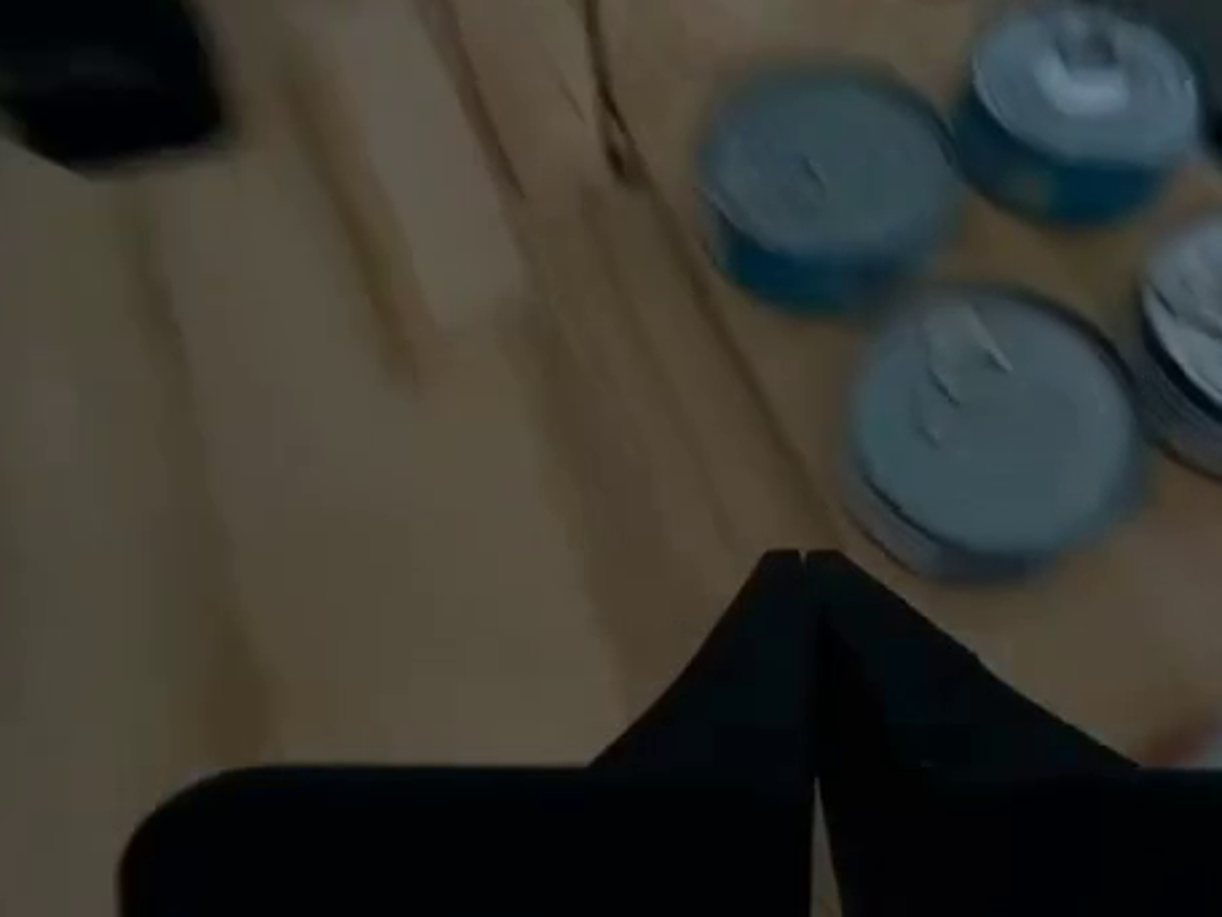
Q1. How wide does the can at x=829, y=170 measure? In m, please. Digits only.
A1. 0.082

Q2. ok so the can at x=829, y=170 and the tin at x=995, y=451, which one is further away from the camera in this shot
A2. can

